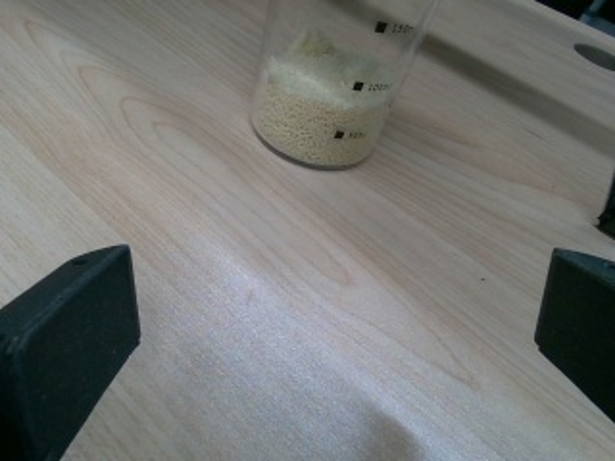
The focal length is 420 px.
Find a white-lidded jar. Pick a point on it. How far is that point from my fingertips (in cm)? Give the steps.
Where the fingertips would meet: pixel (332, 254), depth ≈ 11.2 cm
White-lidded jar: pixel (341, 43), depth ≈ 13.9 cm
Ahead = object depth − fingertip depth = 13.9 − 11.2 = 2.7 cm
Right of the fingertips ≈ 0.5 cm
Down from the fingertips ≈ -6.9 cm
Straight-line distance = √(ahead² + right² + down²) = √(2.7² + 0.5² + (-6.9)²) = 7.4 cm
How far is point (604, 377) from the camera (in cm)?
7.4
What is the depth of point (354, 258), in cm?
14.9
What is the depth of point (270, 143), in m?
0.176
